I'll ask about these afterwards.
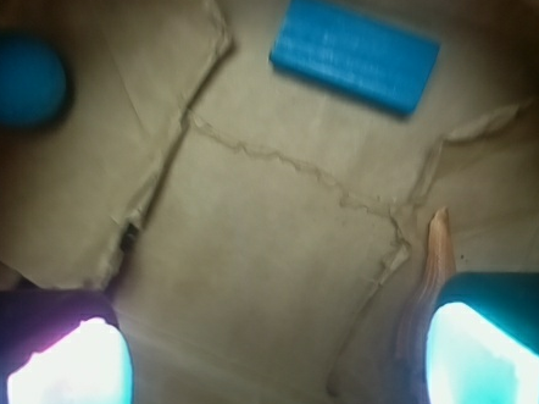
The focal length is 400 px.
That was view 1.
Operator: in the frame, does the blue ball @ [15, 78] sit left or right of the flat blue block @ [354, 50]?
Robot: Left
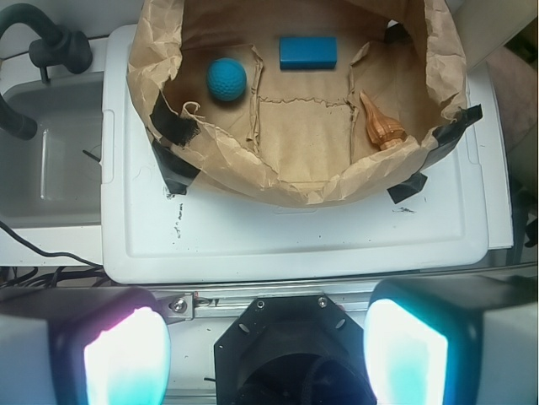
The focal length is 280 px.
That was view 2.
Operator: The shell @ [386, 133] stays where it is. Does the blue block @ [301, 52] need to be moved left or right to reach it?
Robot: Right
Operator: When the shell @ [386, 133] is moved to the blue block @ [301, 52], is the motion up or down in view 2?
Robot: Up
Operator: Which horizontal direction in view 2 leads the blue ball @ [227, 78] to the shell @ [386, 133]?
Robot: Right
